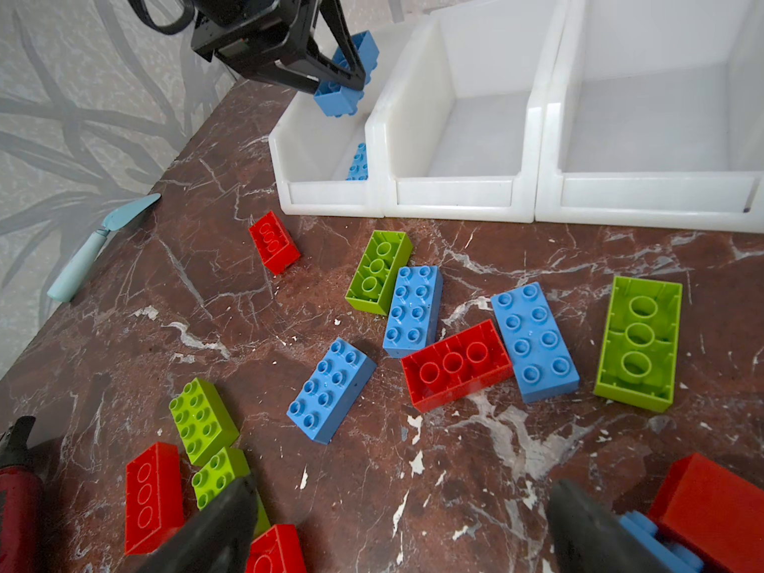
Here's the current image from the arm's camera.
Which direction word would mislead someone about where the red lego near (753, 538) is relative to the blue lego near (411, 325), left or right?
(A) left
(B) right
A
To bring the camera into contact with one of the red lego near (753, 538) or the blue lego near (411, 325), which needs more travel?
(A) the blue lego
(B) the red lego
A
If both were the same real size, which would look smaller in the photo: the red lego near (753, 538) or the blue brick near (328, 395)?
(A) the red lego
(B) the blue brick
B
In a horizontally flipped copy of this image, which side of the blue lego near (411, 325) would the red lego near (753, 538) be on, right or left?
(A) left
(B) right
A
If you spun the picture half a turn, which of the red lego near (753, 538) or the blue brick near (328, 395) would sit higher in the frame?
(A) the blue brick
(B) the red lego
B
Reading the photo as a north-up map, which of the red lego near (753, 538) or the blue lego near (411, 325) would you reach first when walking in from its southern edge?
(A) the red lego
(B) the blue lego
A
